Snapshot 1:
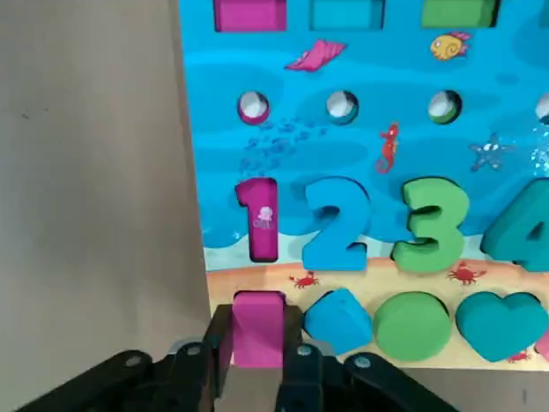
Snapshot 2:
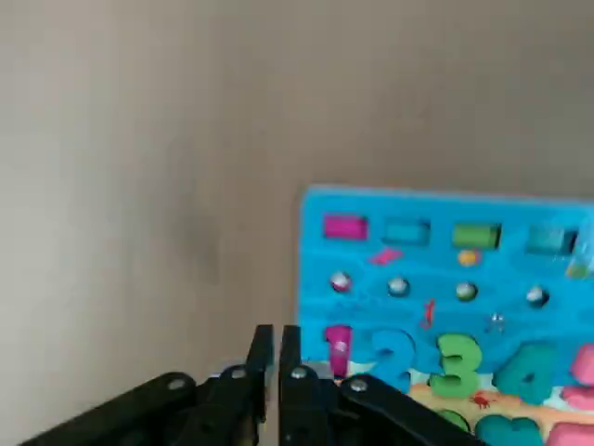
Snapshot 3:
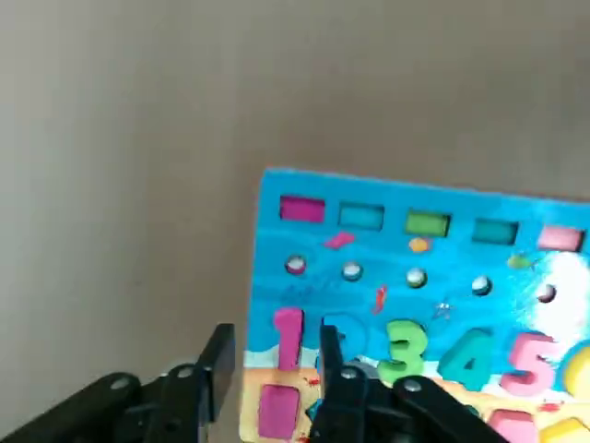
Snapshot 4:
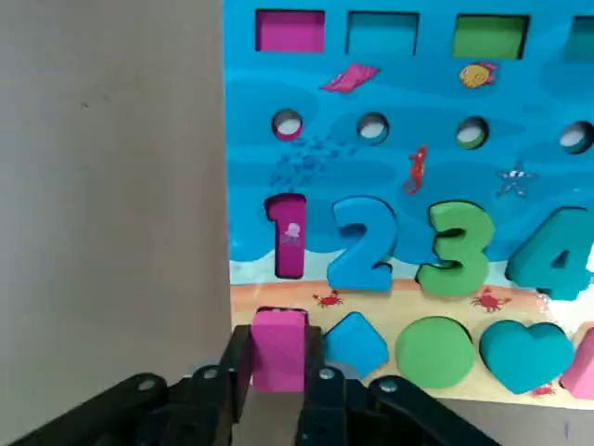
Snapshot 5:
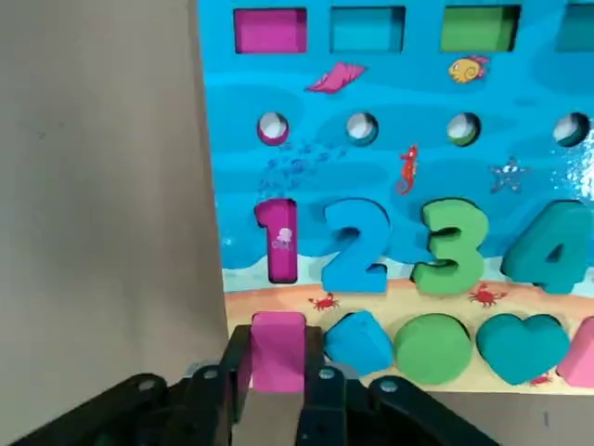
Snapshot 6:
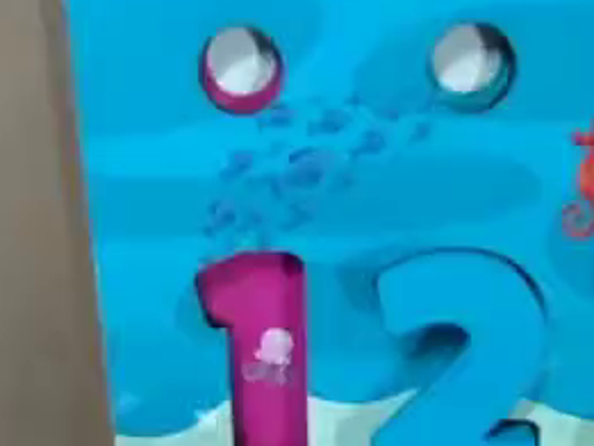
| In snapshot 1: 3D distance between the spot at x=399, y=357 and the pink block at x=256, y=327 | 68 mm |
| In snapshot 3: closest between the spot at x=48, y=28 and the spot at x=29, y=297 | the spot at x=48, y=28 |
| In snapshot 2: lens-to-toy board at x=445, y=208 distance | 189 mm |
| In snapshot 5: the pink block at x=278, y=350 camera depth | 146 mm |
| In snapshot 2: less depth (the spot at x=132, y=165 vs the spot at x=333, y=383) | the spot at x=333, y=383 |
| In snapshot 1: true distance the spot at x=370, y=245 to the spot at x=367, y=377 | 61 mm |
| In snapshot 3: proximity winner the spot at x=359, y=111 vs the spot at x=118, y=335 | the spot at x=359, y=111 |
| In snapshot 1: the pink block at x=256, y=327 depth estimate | 148 mm |
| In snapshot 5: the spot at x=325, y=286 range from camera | 149 mm |
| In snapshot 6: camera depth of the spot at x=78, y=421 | 149 mm |
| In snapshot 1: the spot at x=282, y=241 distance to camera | 145 mm |
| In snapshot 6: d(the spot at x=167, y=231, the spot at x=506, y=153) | 52 mm |
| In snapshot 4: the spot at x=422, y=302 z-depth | 151 mm |
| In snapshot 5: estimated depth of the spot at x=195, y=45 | 128 mm |
